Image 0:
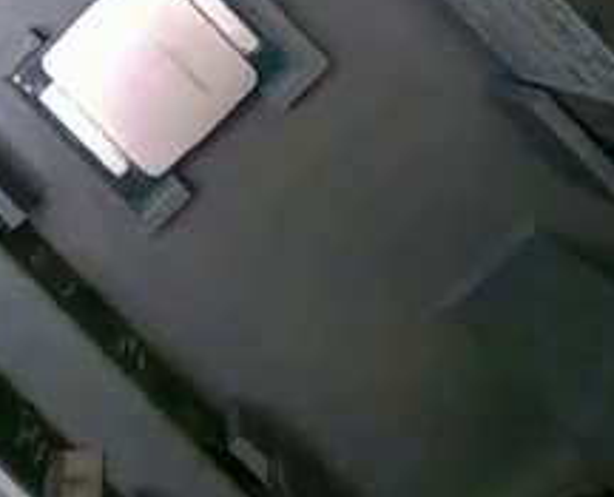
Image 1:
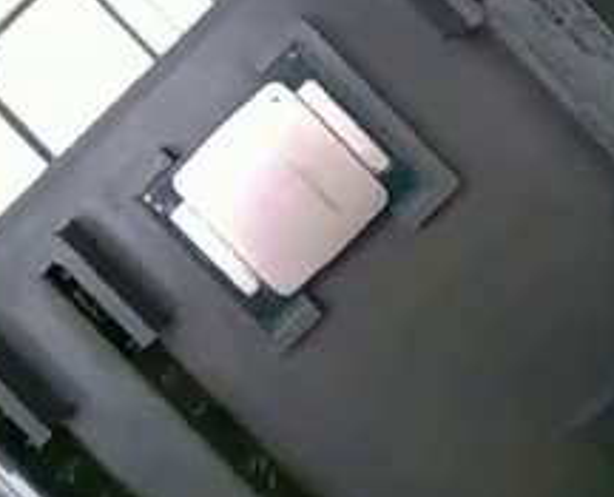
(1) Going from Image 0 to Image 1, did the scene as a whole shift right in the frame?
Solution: yes
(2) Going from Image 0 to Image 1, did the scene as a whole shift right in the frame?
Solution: yes
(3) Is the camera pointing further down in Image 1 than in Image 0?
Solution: no
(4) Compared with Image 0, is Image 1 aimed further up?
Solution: yes
